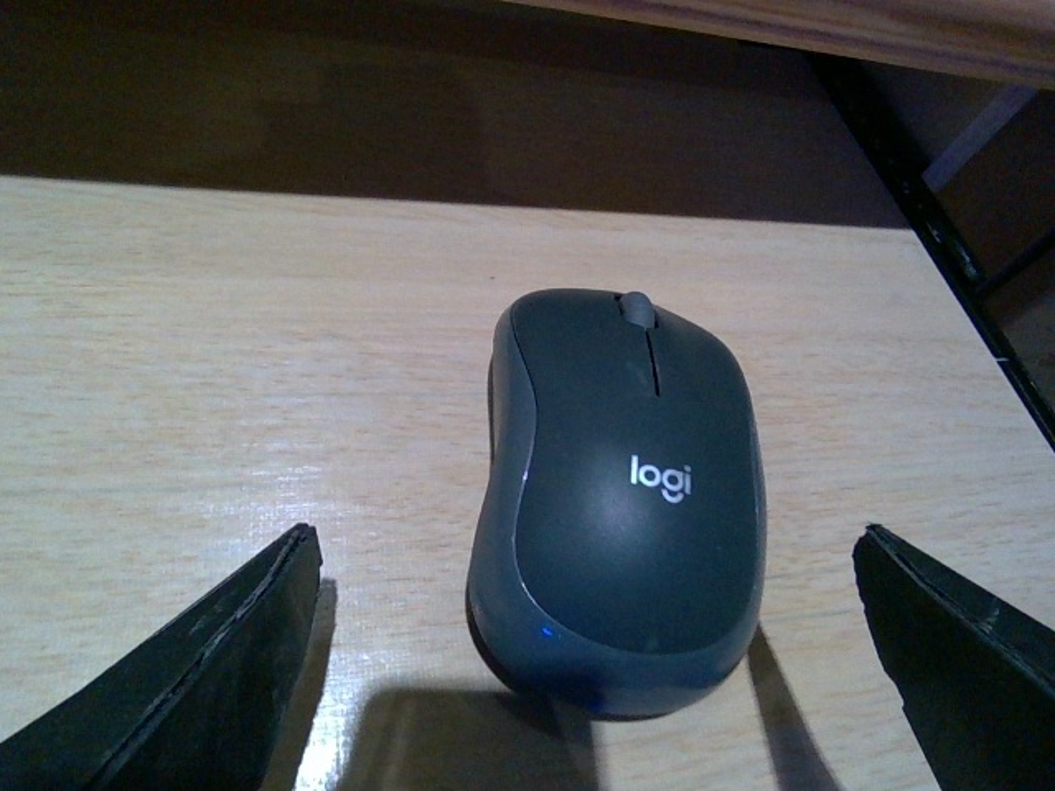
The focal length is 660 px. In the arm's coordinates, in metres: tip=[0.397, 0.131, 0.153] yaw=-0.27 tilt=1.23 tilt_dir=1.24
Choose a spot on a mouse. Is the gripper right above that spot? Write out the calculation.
Mouse: pixel (618, 496)
Going straight down, the gripper lands at: (571, 566)
Gap right in the image ≈ 0.008 m
Gap up in the image ≈ 0.010 m
Image right, in the arm's axes = (cos(yaw), sin(yaw)) = (cos(-0.27), sin(-0.27)) = (0.964, -0.267)
Image up, in the arm's axes = (-sin(yaw), cos(yaw)) = (0.267, 0.964)
Move = gap right · image right + gap up · image up = 0.008 · (0.964, -0.267) + 0.010 · (0.267, 0.964) = (0.010, 0.008) m
Goal = tip + move = (0.397, 0.131) + (0.010, 0.008) = (0.407, 0.139) m
Distance to move = √(0.010² + 0.008²) = 0.013 m
Lined up (within 0.02 m)? 0.013 < 0.02, so yes
